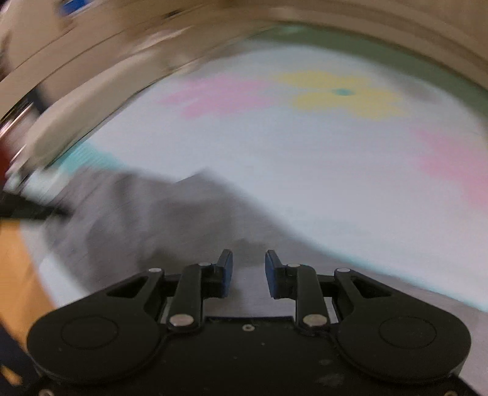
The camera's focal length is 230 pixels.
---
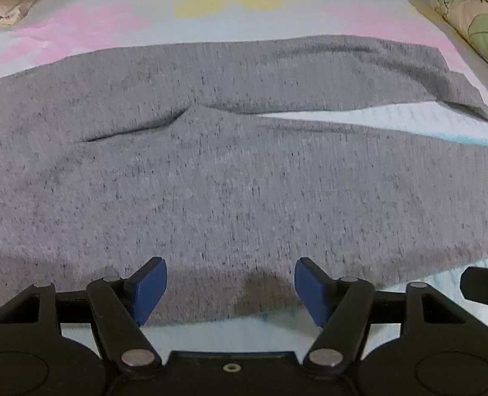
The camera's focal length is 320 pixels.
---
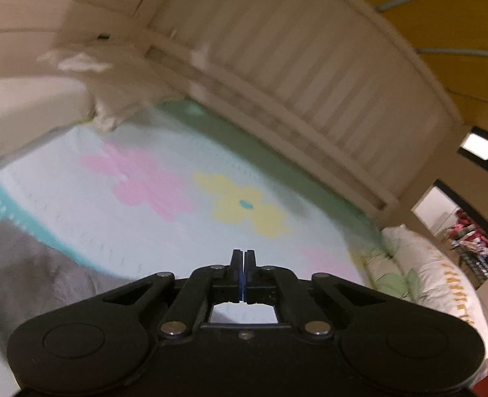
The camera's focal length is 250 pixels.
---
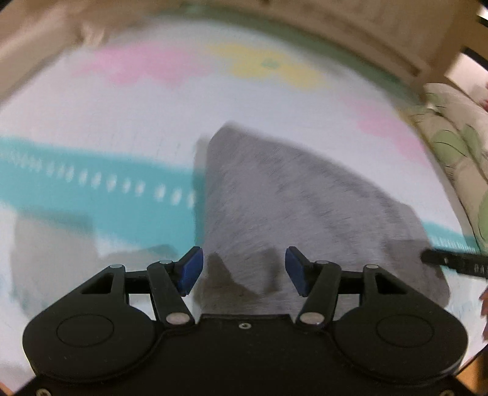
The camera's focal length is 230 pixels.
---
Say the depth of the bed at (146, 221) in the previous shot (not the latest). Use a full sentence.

Along the camera's viewing axis, the bed at (146, 221) in the previous shot (not the latest) is 0.435 m out.

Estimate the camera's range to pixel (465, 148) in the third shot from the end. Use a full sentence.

Looking through the camera, pixel (465, 148) in the third shot from the end is about 0.295 m away.

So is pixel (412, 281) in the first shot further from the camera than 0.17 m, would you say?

yes

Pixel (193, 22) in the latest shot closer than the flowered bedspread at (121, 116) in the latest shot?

no

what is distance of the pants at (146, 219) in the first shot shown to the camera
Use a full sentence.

The camera depth at the pants at (146, 219) in the first shot shown is 0.288 m.

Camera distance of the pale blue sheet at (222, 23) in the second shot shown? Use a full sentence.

The picture puts the pale blue sheet at (222, 23) in the second shot shown at a depth of 0.486 m.

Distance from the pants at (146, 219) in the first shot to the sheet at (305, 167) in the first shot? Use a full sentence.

The estimated distance from the pants at (146, 219) in the first shot to the sheet at (305, 167) in the first shot is 0.258 m.

